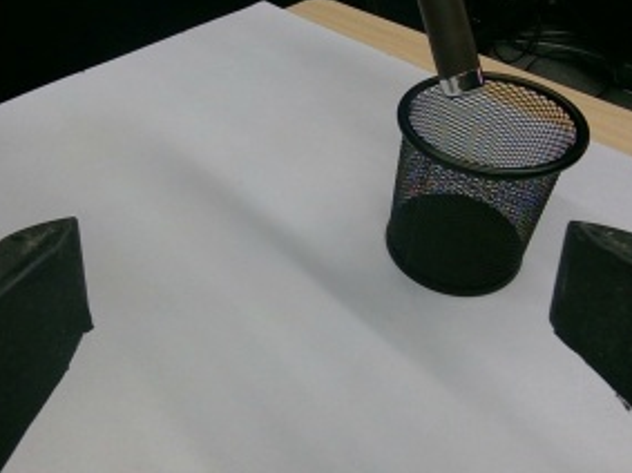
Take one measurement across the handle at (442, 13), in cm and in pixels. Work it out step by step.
Physical span ~ 1.7 cm
Edge pixels: (424, 18), (463, 8)
Span in the image = sqrt((463 - 424)**2 + (18 - 8)**2) = 40 px
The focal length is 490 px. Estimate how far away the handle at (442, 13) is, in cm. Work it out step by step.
Depth = focal length * physical span / span in the image = 490 * 1.7 / 40 = 20.8 cm
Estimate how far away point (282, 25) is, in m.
0.551
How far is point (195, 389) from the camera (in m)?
0.251
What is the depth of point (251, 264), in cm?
30.9
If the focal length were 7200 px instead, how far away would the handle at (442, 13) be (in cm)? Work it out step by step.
Depth = focal length * physical span / span in the image = 7200 * 1.7 / 40 = 306.0 cm
